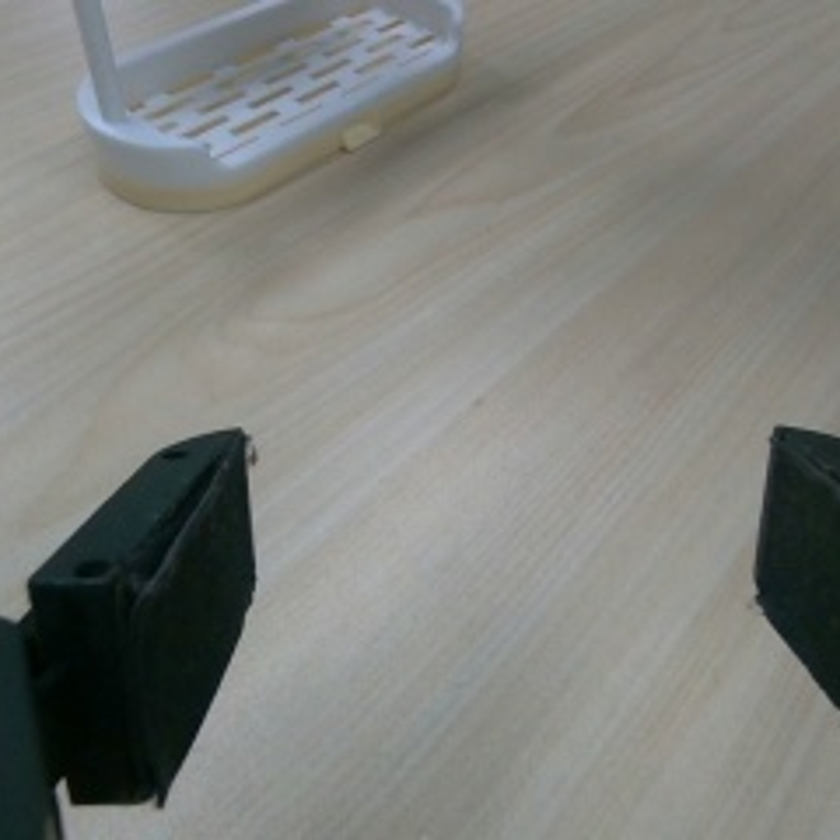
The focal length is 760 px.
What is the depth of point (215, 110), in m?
0.27
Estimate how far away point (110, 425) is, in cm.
19.8
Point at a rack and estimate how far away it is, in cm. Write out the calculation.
Pixel: (274, 96)
Endpoints: (78, 105), (414, 105)
Size in pixels = 414 - 78 = 336 px
Real size ≈ 12.2 cm
Depth = focal length × real size / size in pixels = 760 × 12.2 / 336 = 27.6 cm
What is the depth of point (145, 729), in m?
0.07
